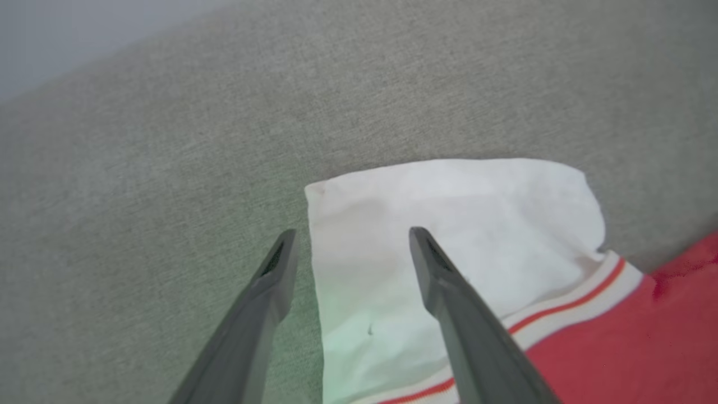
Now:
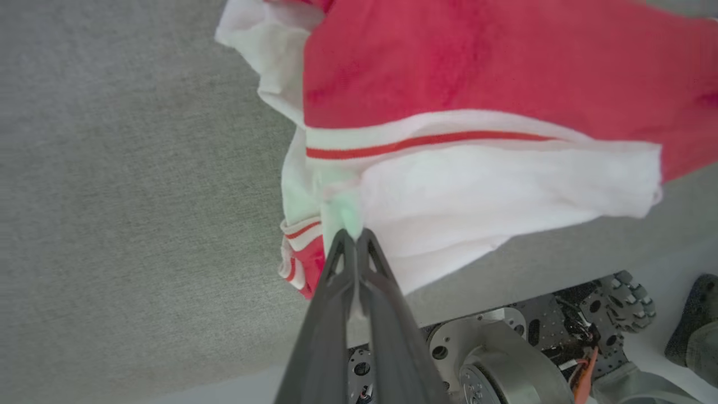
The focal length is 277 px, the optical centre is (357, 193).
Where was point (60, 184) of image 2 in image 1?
out of view
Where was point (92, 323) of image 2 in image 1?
out of view
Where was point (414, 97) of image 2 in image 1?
out of view
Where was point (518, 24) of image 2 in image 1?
out of view
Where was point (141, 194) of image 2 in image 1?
out of view
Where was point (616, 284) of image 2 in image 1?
out of view
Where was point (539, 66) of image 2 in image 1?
out of view
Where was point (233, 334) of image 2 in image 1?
out of view
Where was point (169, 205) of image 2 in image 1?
out of view
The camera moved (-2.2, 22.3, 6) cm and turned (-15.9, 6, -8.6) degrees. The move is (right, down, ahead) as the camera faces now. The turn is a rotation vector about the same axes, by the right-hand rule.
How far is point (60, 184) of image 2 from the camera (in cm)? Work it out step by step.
In image 1: out of view, so can't triangulate
Depth: about 14.4 cm
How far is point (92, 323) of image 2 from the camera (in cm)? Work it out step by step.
In image 1: out of view, so can't triangulate
Depth: about 16.8 cm
